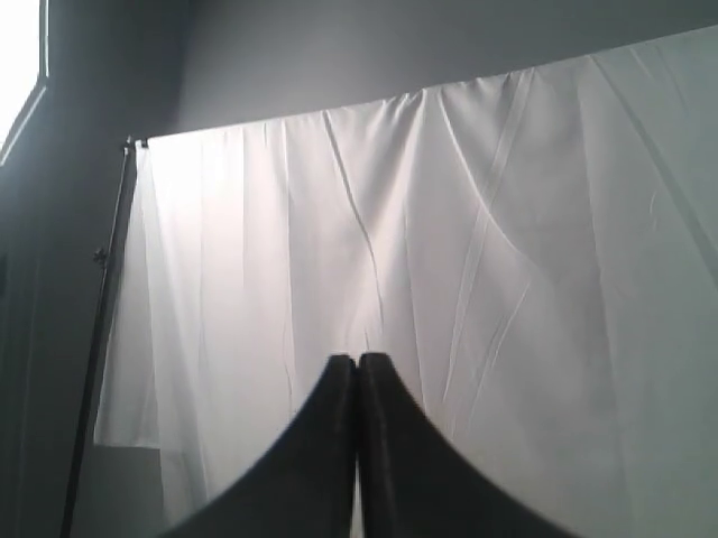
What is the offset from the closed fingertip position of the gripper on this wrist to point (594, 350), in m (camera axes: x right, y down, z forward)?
(0.334, 0.116, 0.665)

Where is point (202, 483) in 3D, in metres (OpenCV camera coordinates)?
(-0.309, 0.475, 1.113)

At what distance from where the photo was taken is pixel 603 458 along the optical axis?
2.495ft

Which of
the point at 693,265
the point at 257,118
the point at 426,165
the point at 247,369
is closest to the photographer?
the point at 693,265

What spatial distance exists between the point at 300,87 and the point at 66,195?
0.934m

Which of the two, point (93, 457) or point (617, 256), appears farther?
point (93, 457)

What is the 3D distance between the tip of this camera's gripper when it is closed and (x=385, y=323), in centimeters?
82.4

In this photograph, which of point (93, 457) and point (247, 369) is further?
point (93, 457)

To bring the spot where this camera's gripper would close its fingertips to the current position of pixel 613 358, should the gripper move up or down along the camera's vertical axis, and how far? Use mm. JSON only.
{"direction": "down", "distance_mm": 124}

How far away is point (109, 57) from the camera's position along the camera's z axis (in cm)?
172.7

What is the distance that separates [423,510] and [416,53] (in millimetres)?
1018

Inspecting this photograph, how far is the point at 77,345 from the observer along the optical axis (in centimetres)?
159.4

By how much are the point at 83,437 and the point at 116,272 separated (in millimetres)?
363

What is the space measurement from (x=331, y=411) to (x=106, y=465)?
141.1 cm

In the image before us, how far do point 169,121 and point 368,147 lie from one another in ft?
2.529

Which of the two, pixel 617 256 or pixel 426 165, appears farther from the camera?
pixel 426 165

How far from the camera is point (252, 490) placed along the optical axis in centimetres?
6.9

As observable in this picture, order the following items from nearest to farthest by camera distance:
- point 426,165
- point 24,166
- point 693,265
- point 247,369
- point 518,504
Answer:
point 518,504, point 693,265, point 426,165, point 247,369, point 24,166

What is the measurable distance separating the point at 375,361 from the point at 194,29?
5.102 feet

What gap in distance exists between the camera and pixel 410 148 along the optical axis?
3.134 feet

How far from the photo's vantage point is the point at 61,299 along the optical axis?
166.3 centimetres

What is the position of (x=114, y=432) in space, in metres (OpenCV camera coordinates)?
(-0.533, 0.410, 1.227)

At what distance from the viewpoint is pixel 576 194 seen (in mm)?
824

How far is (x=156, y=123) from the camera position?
1566 millimetres

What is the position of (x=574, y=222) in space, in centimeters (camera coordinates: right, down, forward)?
(32.1, -3.5, 82.0)

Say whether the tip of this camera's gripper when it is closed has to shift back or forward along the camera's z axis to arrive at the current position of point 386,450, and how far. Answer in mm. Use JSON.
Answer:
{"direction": "back", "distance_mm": 41}

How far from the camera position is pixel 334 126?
3.416ft
